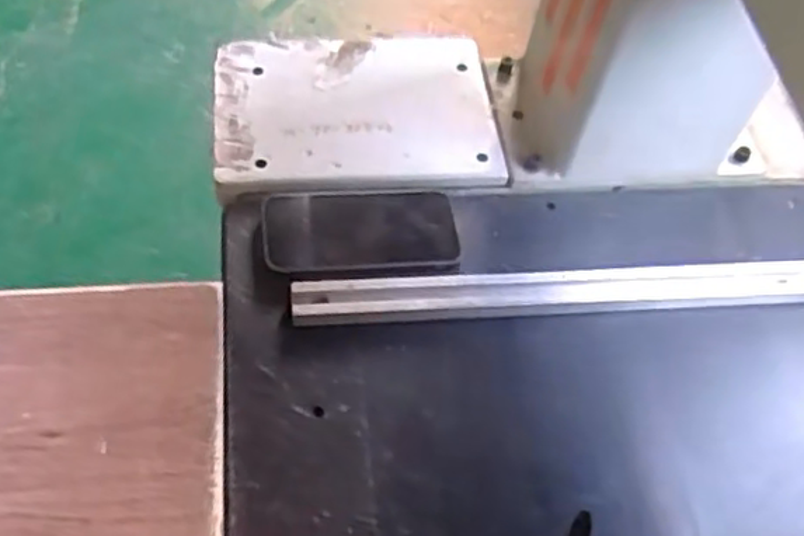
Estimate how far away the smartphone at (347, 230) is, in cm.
69.1
